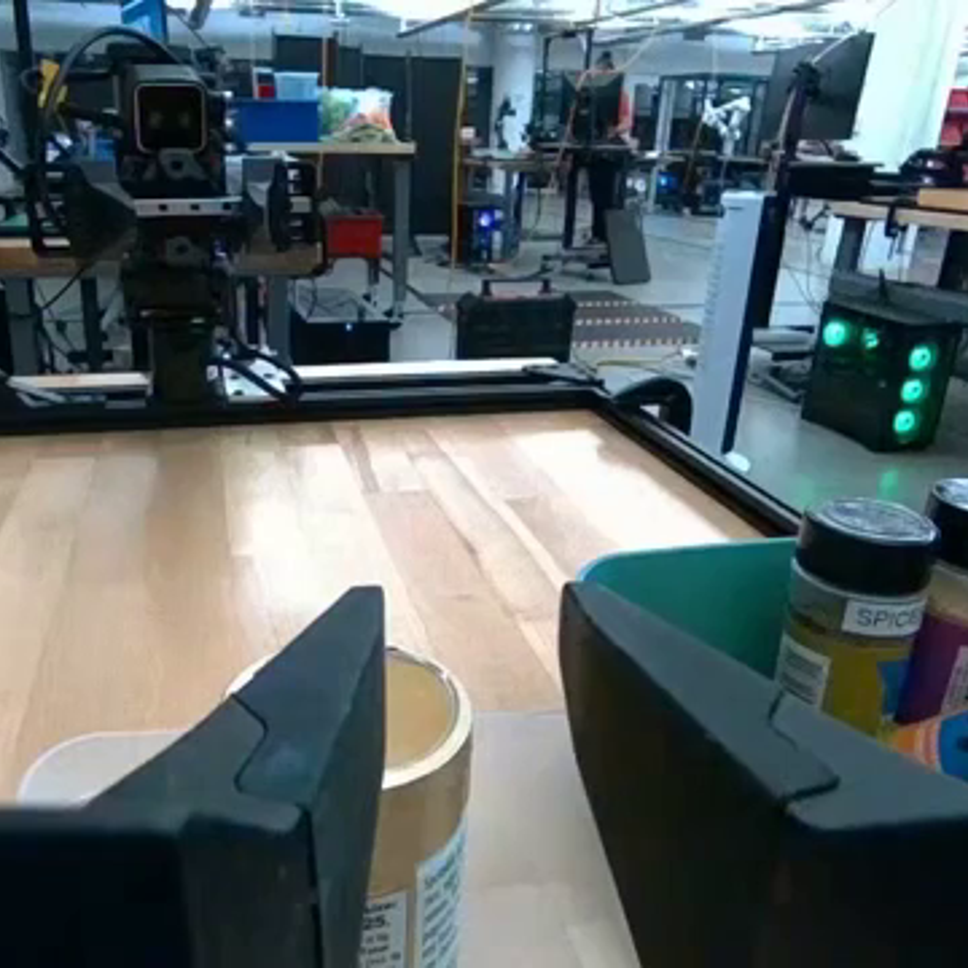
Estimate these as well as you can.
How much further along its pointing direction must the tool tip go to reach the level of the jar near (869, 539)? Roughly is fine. approx. 0.18 meters
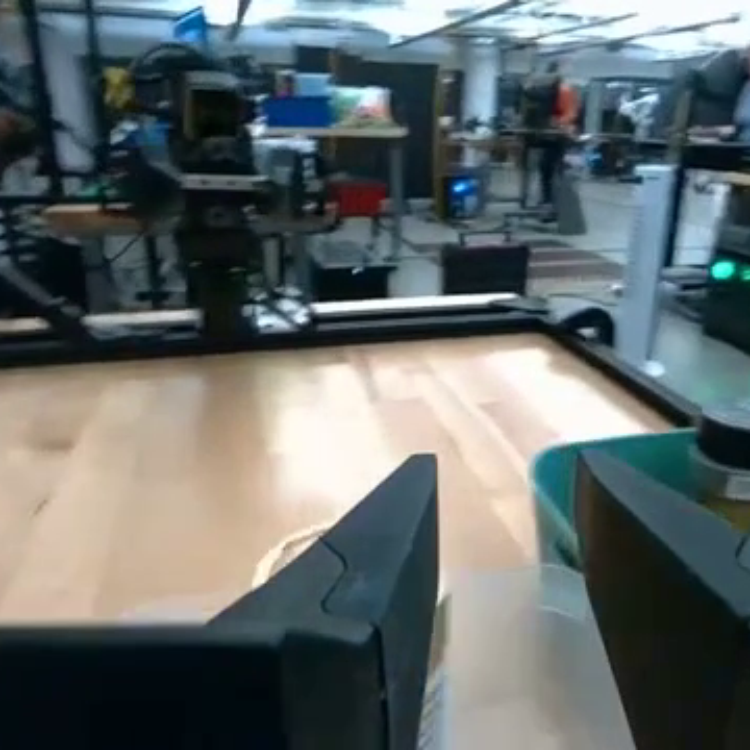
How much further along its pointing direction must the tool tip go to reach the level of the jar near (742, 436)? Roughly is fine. approx. 0.19 meters
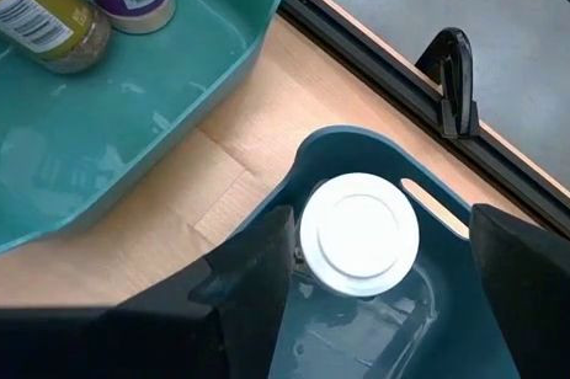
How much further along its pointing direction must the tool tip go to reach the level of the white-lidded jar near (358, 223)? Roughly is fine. approx. 0.03 meters
